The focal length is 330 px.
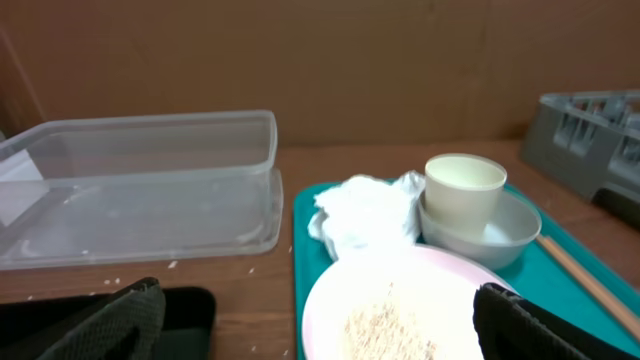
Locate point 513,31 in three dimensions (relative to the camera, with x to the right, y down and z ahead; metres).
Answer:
(0.327, -0.254, 0.548)

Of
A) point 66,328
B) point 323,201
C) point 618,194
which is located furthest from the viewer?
point 618,194

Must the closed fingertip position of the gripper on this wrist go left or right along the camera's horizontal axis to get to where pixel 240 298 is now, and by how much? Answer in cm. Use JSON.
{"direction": "left", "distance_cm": 7.7}

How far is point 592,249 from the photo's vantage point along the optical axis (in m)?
0.364

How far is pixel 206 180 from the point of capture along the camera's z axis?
0.313 m

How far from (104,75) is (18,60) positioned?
0.447ft

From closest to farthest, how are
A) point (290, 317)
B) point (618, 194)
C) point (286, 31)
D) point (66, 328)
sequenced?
point (66, 328) < point (290, 317) < point (618, 194) < point (286, 31)

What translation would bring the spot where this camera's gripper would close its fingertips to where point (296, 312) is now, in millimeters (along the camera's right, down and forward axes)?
(-21, 81, 188)

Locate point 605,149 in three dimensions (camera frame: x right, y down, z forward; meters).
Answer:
(0.375, -0.041, 0.425)

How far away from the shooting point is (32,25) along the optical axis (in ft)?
1.679

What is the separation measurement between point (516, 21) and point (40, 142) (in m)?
0.737

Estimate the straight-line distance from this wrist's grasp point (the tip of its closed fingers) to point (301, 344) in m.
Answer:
0.191

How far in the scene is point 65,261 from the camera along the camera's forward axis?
34.4cm

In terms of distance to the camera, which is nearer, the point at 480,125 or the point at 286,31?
the point at 286,31

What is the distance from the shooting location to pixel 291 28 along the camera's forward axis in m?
0.523

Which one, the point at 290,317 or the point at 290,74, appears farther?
the point at 290,74

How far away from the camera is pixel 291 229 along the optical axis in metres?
0.401

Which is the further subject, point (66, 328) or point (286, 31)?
point (286, 31)

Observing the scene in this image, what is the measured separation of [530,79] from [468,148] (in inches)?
6.58

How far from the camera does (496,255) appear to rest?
30.0 centimetres

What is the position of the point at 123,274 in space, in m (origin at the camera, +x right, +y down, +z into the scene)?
(-0.207, 0.098, 0.336)

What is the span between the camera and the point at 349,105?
59.7 centimetres

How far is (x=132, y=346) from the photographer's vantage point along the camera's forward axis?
8.2 centimetres

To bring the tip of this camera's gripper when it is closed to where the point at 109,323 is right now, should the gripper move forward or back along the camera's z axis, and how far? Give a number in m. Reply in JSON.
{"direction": "back", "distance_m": 0.024}

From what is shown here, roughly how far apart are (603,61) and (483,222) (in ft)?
1.708

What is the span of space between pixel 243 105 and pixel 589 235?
0.545m

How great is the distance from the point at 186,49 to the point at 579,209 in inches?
25.01
